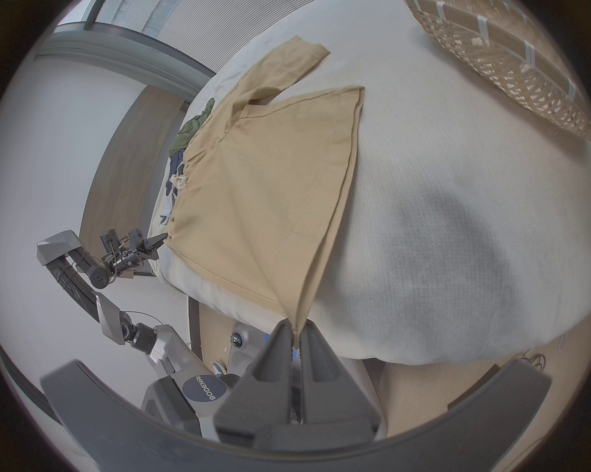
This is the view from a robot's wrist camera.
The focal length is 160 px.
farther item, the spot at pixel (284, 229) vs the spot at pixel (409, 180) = spot at pixel (284, 229)
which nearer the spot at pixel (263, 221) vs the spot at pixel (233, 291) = spot at pixel (263, 221)
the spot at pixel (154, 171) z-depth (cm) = 83.6
